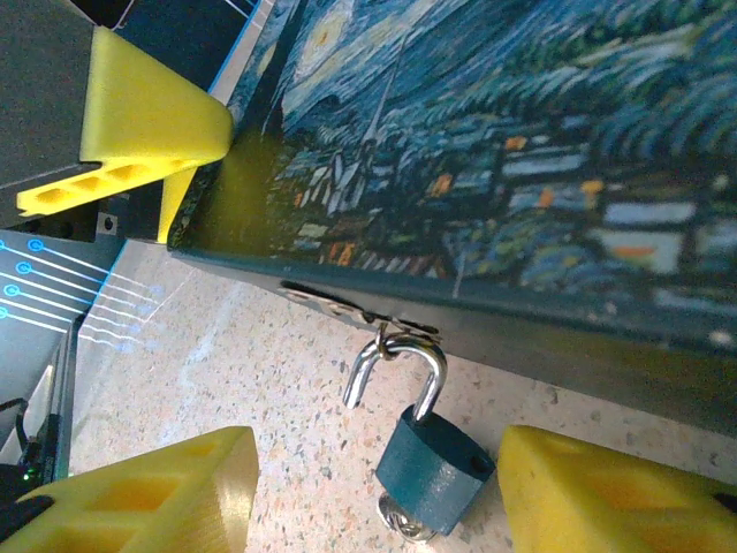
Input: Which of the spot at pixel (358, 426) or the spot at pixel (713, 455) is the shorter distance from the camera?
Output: the spot at pixel (713, 455)
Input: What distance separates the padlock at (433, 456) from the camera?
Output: 10.5 centimeters
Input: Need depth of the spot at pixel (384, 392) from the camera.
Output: 15.4 centimeters
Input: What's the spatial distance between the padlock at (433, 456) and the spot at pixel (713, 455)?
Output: 5.5 centimeters
